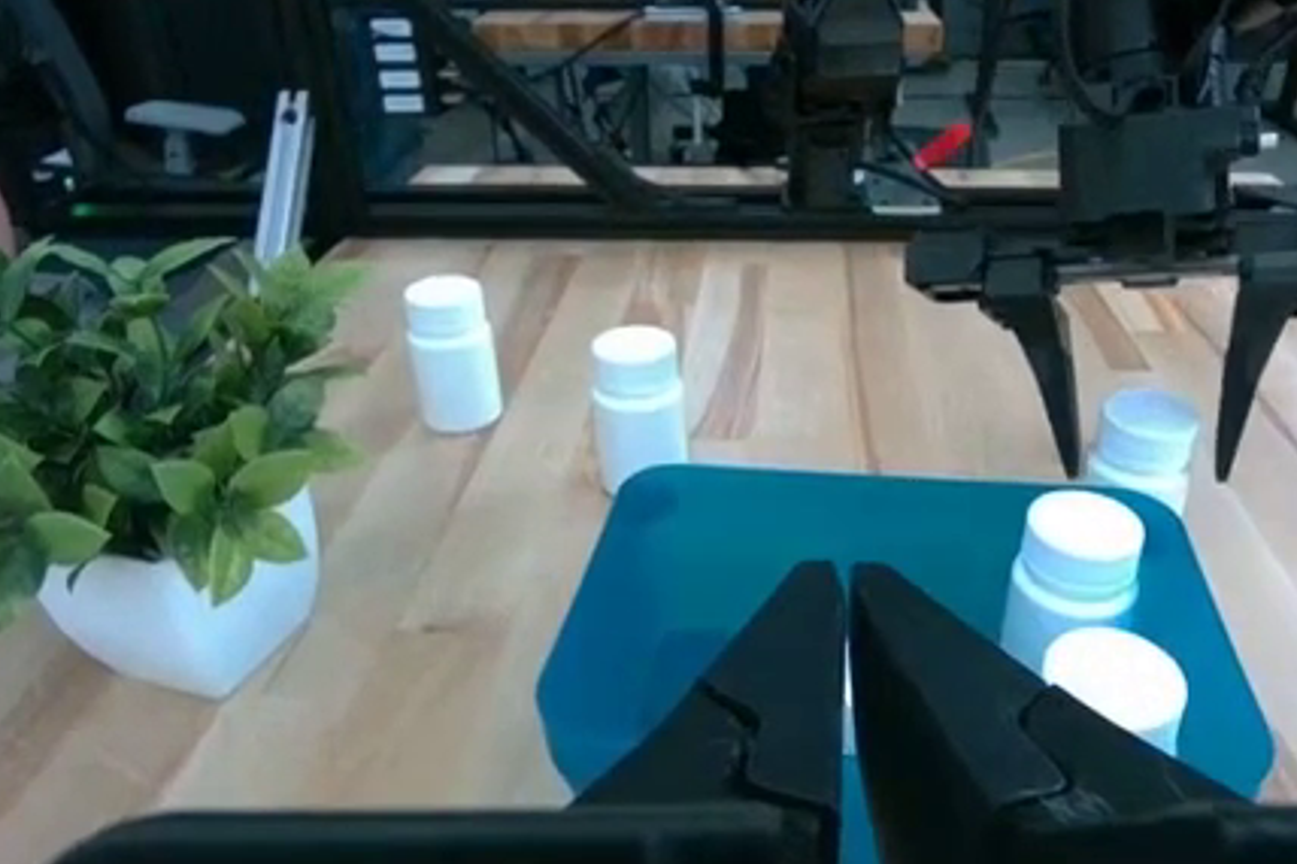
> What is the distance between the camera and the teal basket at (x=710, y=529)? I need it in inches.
Around 13.7 in.
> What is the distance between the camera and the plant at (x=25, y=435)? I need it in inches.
Around 10.9 in.
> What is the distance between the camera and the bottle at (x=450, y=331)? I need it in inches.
Around 18.4 in.
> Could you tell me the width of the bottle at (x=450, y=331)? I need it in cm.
Around 3.7 cm across.
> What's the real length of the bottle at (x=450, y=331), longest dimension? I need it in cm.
close to 7.6 cm
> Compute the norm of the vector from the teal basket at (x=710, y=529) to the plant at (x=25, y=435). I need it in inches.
Roughly 8.1 in.
